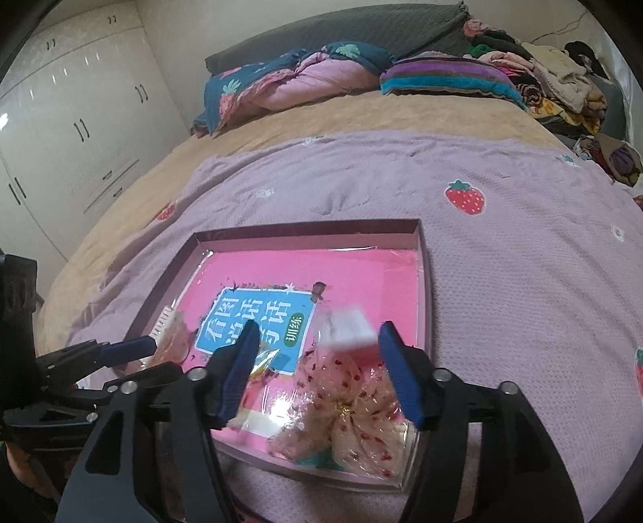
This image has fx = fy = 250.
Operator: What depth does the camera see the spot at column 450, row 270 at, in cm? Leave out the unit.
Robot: 22
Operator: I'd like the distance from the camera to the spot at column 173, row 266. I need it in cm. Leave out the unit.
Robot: 30
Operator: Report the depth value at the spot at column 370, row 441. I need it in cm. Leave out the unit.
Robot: 12
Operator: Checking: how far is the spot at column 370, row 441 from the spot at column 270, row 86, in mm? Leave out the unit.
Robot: 1272
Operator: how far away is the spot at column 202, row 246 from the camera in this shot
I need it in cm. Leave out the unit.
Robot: 34
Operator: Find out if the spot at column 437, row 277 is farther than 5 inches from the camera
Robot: Yep.
